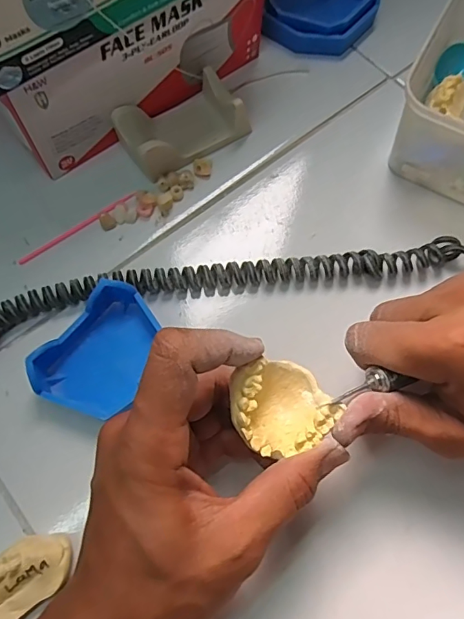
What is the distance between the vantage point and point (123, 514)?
0.190 m

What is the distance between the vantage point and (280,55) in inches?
15.21

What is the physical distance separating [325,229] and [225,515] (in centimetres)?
20.6

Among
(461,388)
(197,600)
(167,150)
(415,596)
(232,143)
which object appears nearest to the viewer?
(197,600)

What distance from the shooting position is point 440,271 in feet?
1.048

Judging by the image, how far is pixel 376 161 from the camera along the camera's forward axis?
351 mm

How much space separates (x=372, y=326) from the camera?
0.792 ft

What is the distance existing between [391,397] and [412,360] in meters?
0.023

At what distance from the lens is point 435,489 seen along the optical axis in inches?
10.55

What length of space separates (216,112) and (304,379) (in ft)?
0.736

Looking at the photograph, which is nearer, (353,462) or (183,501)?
(183,501)

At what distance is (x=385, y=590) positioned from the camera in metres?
0.249

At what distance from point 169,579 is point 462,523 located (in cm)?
17.4

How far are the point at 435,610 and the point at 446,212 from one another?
252 millimetres

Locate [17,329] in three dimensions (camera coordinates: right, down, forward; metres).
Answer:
(-0.138, 0.013, 0.299)

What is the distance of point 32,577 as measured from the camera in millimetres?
237

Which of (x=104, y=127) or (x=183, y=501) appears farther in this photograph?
(x=104, y=127)

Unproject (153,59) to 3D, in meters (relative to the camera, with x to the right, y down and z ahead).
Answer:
(-0.052, -0.166, 0.307)

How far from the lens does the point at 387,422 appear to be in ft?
0.750

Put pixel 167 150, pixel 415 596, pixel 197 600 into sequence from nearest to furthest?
pixel 197 600 → pixel 415 596 → pixel 167 150

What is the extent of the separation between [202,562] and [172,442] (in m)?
0.050

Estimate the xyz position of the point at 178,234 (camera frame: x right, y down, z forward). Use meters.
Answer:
(-0.037, -0.053, 0.323)

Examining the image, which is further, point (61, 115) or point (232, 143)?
point (232, 143)
